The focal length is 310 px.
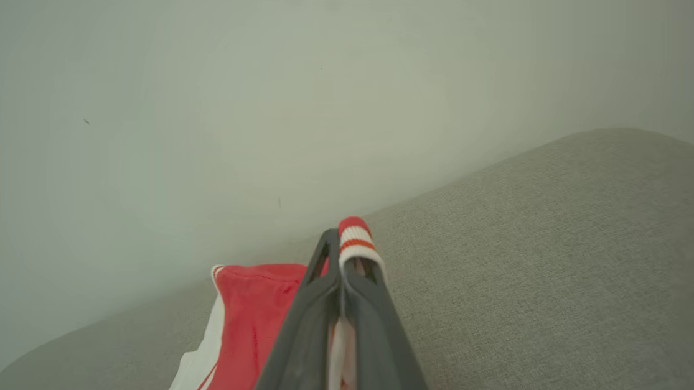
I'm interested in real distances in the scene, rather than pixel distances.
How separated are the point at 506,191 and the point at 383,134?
22.9 cm

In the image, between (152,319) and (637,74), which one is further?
(637,74)

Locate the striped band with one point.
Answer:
(356, 237)

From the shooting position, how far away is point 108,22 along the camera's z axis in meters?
0.41

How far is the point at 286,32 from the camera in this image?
430mm

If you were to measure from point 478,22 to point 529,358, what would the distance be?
0.43 meters

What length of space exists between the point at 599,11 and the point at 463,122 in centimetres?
23.4

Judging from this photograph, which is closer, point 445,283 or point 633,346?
point 633,346

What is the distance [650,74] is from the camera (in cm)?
47.8

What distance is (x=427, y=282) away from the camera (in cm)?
25.6

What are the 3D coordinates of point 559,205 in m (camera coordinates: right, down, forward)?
(0.197, 0.009, 0.277)

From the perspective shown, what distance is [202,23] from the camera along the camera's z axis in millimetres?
421

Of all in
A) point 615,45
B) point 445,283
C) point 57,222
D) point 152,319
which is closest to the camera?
point 445,283

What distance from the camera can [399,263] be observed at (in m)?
0.29

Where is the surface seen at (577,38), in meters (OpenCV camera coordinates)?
(0.336, -0.229, 0.450)

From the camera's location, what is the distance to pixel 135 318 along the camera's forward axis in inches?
16.30

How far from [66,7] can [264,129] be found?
28.4cm

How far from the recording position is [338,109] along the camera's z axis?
47.9cm
